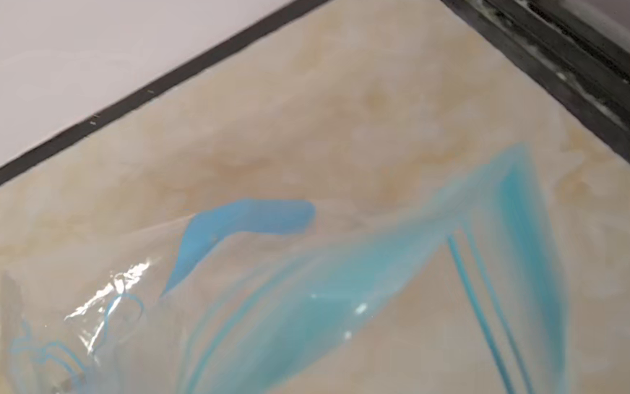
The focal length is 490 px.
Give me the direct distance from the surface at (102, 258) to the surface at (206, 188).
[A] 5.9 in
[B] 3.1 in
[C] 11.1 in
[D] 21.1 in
[B]
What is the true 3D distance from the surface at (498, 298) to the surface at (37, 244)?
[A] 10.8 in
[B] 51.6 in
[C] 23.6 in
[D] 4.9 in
[A]
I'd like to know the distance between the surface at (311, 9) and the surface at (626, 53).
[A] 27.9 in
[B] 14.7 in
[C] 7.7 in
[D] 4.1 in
[C]
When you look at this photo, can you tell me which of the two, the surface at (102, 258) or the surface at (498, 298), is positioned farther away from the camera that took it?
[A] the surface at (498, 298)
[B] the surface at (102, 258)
[B]
